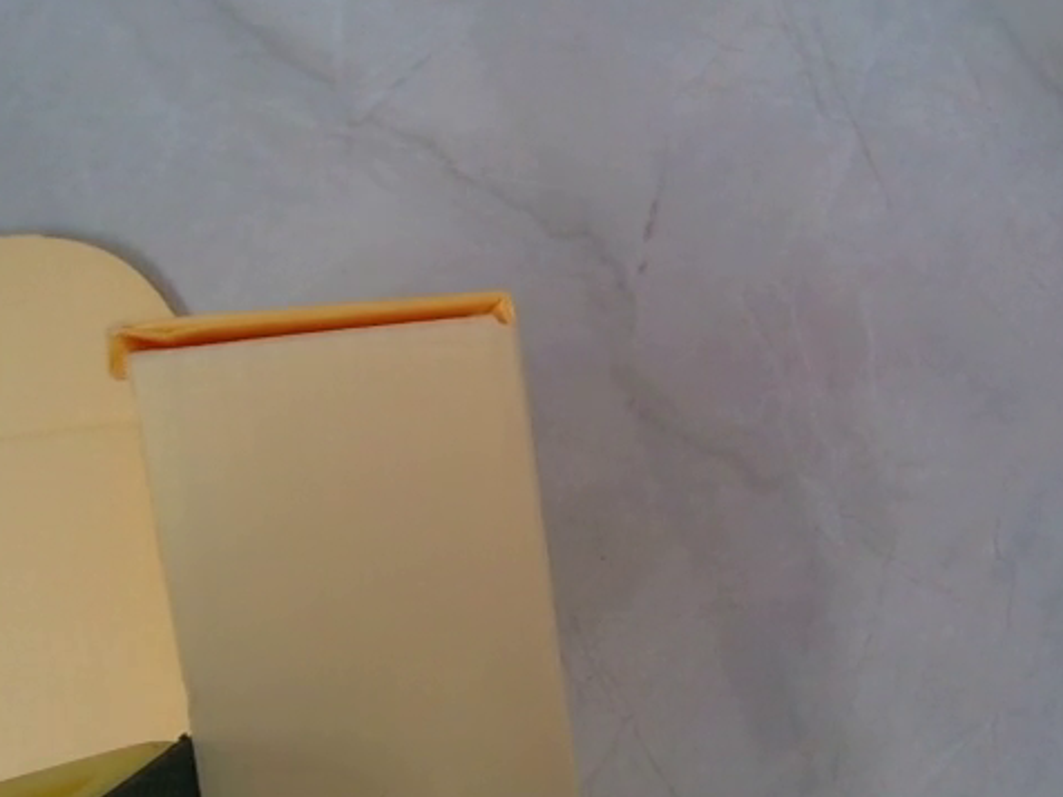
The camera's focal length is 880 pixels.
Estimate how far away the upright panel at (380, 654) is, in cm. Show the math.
True size ≈ 3.8 cm
Edge pixels: (187, 680), (556, 631)
Size in the image = sqrt((556 - 187)^2 + (680 - 631)^2) = 372 px
Depth = focal length * true size / size in the image = 880 * 3.8 / 372 = 9.0 cm
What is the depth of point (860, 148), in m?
0.215
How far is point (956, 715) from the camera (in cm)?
23.0
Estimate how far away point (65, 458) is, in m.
0.177
